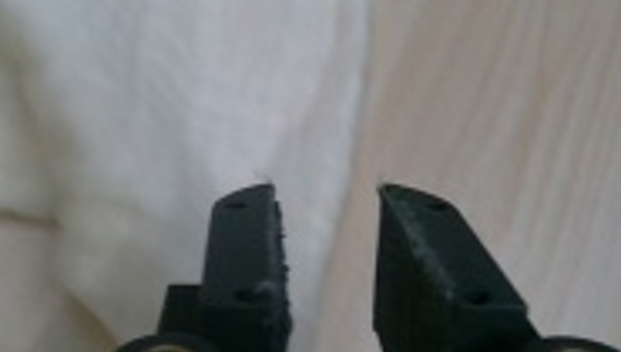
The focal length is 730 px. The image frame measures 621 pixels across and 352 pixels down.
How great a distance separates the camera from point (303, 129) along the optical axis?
170 millimetres

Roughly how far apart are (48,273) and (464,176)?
98mm

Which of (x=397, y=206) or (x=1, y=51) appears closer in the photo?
(x=397, y=206)

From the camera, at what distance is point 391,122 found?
0.179m

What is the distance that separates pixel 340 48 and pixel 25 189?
85 millimetres

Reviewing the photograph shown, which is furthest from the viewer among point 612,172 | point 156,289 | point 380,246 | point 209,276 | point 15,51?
point 612,172

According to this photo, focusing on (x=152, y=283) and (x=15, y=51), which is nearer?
(x=152, y=283)

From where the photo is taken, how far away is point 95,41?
16.5cm

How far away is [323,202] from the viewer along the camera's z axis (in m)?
0.162

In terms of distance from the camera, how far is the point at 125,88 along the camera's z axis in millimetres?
161

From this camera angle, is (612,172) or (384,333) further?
(612,172)

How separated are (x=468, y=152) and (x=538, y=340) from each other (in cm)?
11.0

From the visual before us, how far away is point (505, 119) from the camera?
0.627ft

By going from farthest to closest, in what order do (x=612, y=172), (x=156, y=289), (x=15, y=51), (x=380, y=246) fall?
(x=612, y=172), (x=15, y=51), (x=156, y=289), (x=380, y=246)

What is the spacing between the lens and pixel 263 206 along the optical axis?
0.102 meters

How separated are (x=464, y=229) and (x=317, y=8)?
0.111 metres

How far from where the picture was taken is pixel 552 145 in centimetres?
19.1

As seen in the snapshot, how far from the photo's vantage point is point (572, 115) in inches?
7.83

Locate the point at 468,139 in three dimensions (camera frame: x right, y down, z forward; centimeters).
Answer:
(3.9, -0.9, 18.4)

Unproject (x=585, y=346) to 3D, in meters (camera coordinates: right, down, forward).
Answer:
(0.027, 0.017, 0.074)

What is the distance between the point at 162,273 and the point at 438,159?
75 millimetres

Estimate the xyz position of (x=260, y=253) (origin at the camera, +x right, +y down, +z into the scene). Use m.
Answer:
(-0.006, 0.009, 0.088)

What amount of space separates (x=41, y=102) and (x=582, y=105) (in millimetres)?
140
